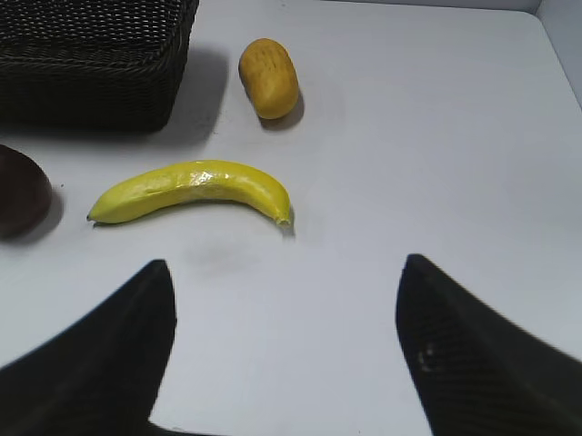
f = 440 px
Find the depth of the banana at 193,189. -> 16.6 inches
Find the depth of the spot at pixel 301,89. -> 22.2 inches
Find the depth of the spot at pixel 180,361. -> 13.8 inches
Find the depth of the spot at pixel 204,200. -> 17.5 inches
